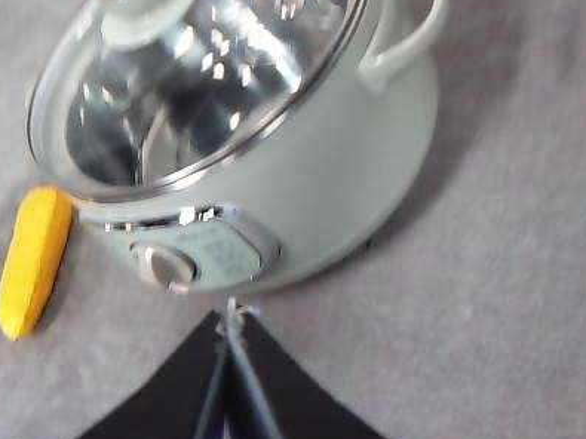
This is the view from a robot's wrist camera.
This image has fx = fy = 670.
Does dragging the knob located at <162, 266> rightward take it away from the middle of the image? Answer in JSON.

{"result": "no"}

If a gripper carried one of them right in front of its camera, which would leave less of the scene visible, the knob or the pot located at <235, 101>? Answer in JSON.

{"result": "the pot"}

